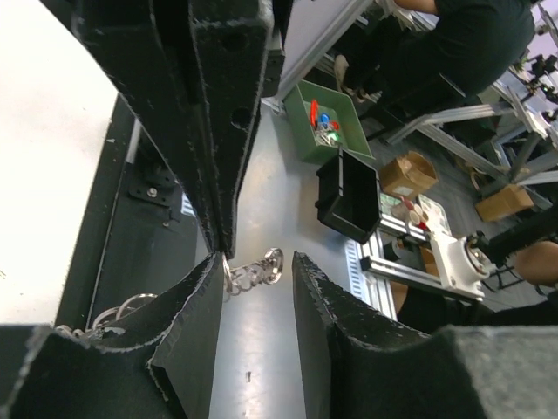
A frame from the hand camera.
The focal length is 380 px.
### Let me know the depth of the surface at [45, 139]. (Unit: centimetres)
51.7

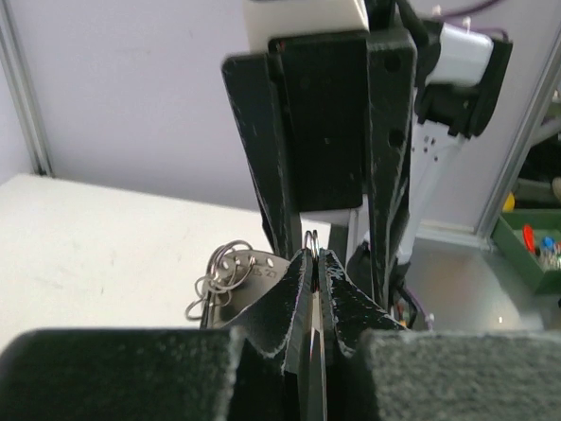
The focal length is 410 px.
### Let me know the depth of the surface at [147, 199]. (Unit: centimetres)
90.0

